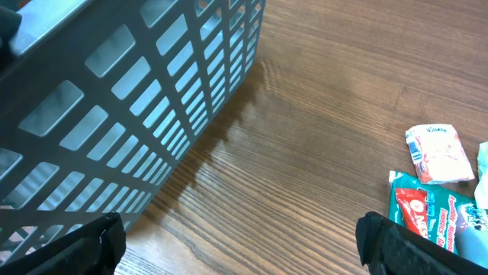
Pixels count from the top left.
**Is the target, the green packet at pixel [456, 220], left or right of where the fingers are?
a: right b: left**
a

**In the direction the gripper is pointing, how far off is the green packet at pixel [456, 220]?
a: 14.8 centimeters b: 26.7 centimeters**
a

